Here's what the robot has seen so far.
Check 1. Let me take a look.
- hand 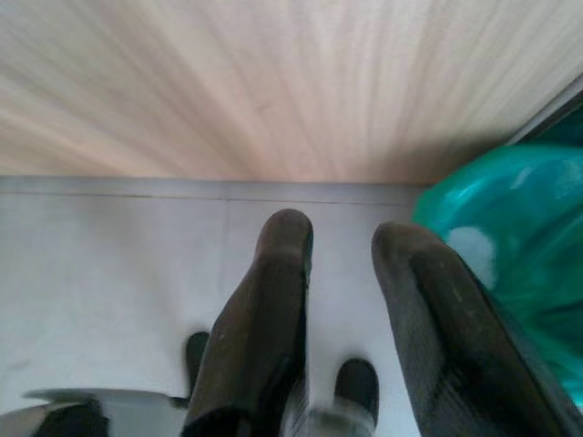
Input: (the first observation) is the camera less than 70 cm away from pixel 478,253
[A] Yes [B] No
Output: [A] Yes
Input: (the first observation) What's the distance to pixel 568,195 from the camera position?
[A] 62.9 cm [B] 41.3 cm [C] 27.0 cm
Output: [B] 41.3 cm
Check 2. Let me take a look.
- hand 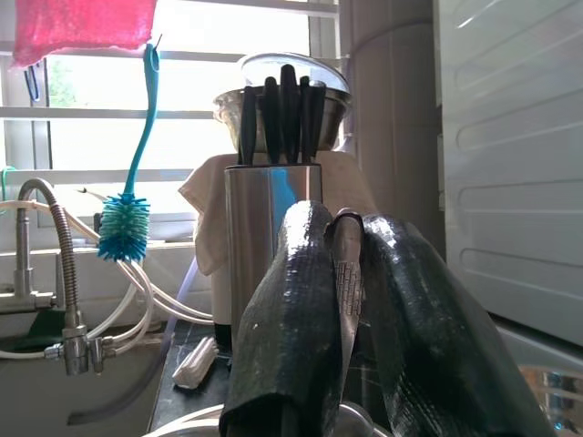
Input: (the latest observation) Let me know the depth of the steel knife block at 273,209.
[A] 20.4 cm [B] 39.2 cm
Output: [B] 39.2 cm
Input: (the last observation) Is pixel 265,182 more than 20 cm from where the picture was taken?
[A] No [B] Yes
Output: [B] Yes
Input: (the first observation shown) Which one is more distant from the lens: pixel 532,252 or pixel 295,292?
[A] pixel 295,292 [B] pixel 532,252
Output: [B] pixel 532,252
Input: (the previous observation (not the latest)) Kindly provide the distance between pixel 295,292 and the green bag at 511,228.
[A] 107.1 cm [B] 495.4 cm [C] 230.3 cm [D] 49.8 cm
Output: [D] 49.8 cm
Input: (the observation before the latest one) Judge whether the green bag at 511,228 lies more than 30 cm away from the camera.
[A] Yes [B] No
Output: [A] Yes
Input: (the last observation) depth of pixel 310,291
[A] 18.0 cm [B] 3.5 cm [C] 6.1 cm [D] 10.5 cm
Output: [C] 6.1 cm
